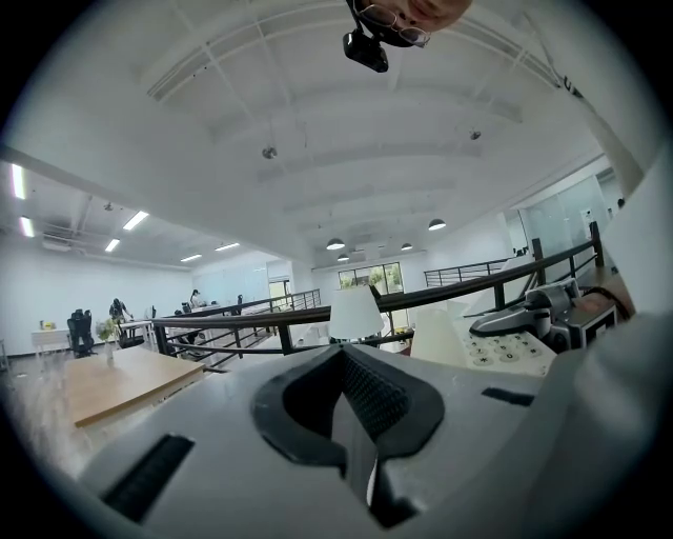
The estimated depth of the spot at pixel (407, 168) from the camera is 3.336 m.
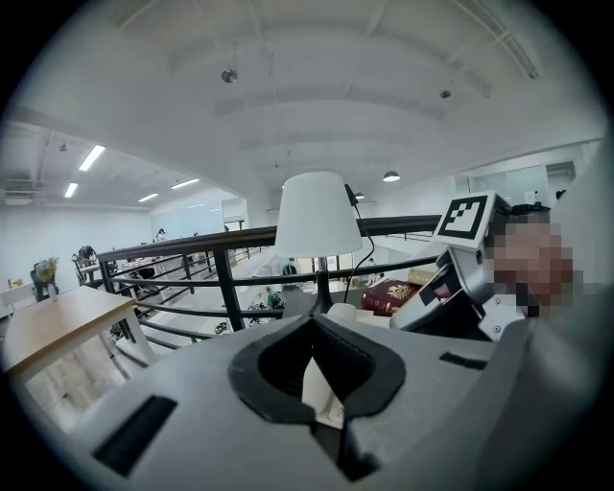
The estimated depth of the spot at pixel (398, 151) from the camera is 3.893 m.
